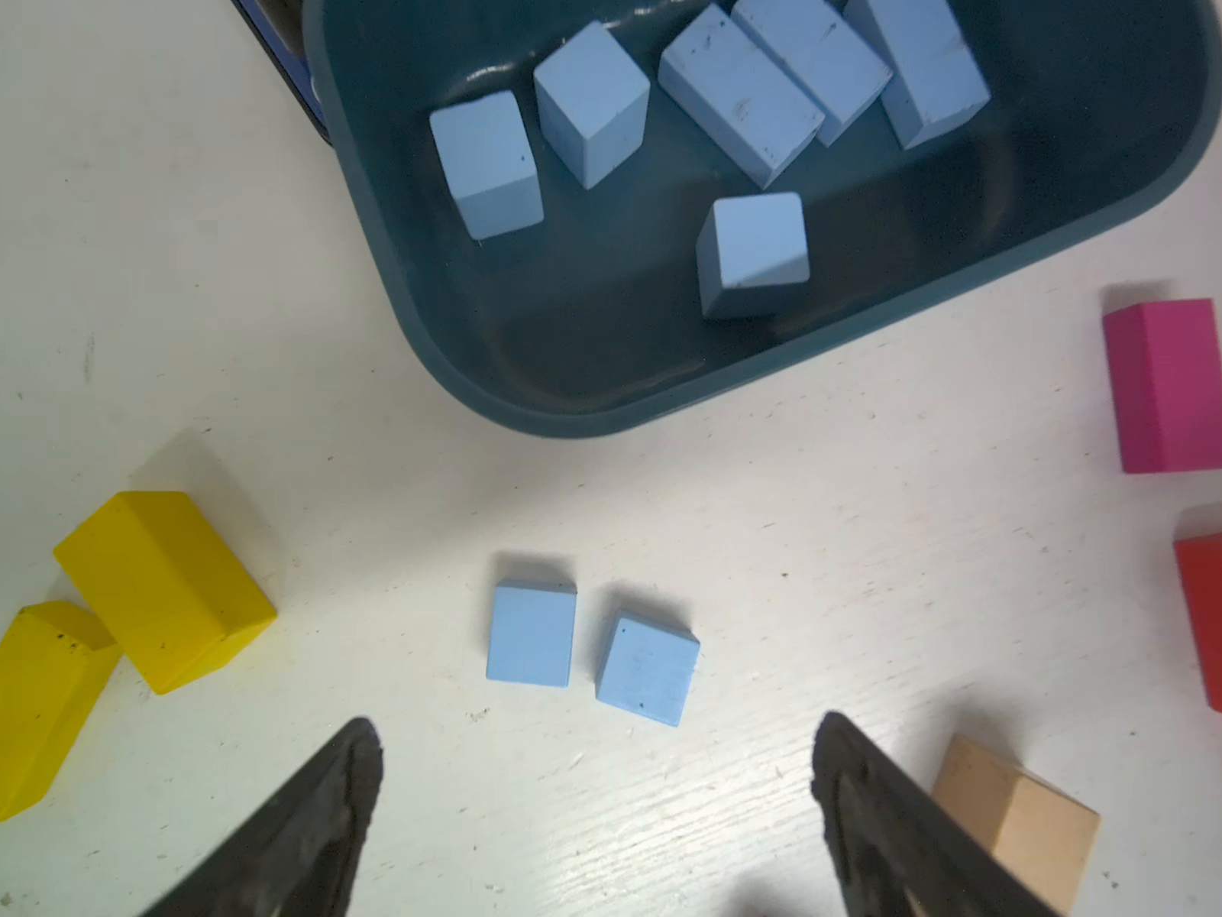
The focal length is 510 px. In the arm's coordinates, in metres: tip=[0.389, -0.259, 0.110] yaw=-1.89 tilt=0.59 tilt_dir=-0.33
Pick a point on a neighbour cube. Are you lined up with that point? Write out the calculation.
Neighbour cube: at (647, 668)
Spot straight below the gripper: (600, 628)
Gap right in the picture: about 0.016 m
Gap up in the picture: about -0.010 m
Picture right, in the arm's axes = (cos(yaw), sin(yaw)) = (cos(-1.89), sin(-1.89)) = (-0.314, -0.949)
Picture up, in the arm's axes = (-sin(yaw), cos(yaw)) = (0.949, -0.314)
Move = gap right * picture right + gap up * picture up = 0.016 * (-0.314, -0.949) + (-0.010) * (0.949, -0.314) = (-0.015, -0.012) m
Target = tip + move = (0.389, -0.259) + (-0.015, -0.012) = (0.374, -0.271) m
Length of the move = sqrt((-0.015)^2 + (-0.012)^2) = 0.019 m
Lined up (within 0.02 m)? 0.019 < 0.02, so yes
